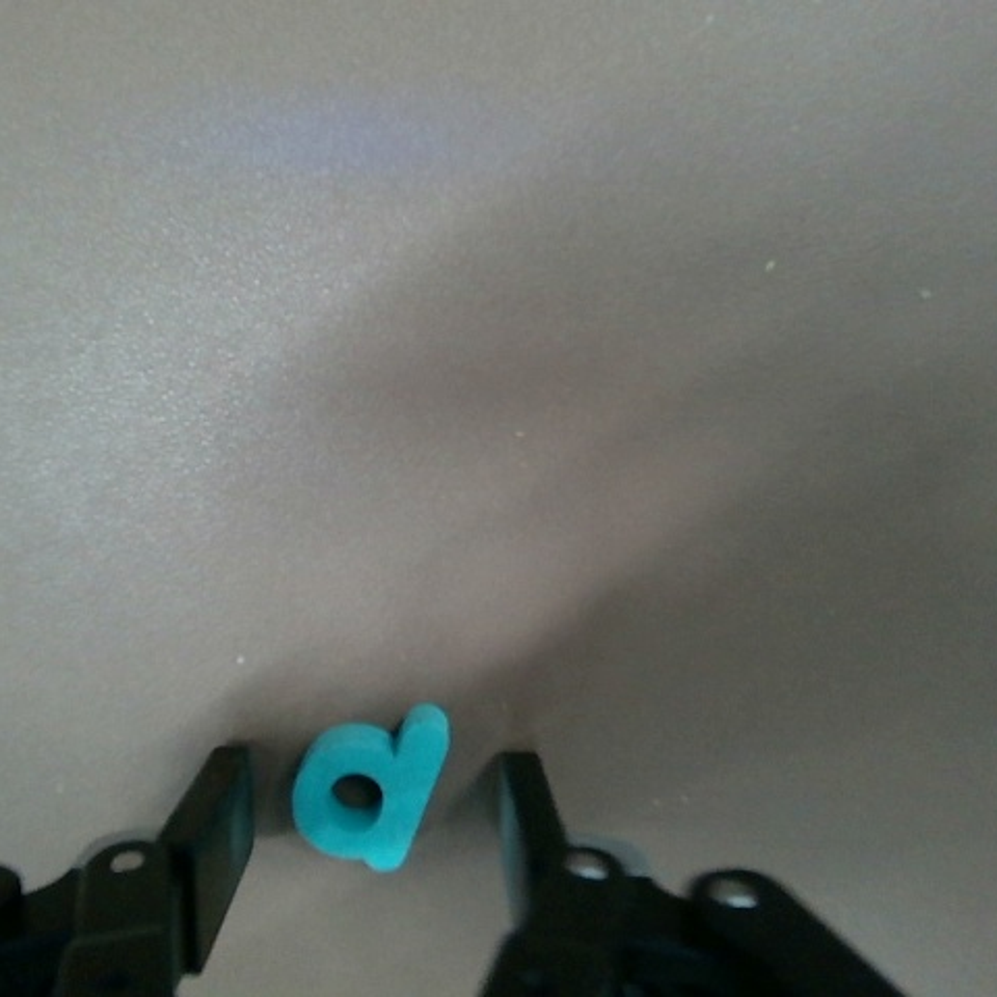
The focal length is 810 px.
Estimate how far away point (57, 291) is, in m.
0.143
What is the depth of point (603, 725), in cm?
15.1
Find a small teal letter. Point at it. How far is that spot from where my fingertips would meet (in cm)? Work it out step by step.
Where the fingertips would meet: at (380, 794), depth ≈ 16.4 cm
Small teal letter: at (397, 769), depth ≈ 14.5 cm
Forward = object depth − fingertip depth = 14.5 − 16.4 = -1.9 cm
Right of the fingertips ≈ 0.4 cm
Down from the fingertips ≈ -1.1 cm
Distance = √(forward² + right² + down²) = √((-1.9)² + 0.4² + (-1.1)²) = 2.2 cm
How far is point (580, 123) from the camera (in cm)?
13.4
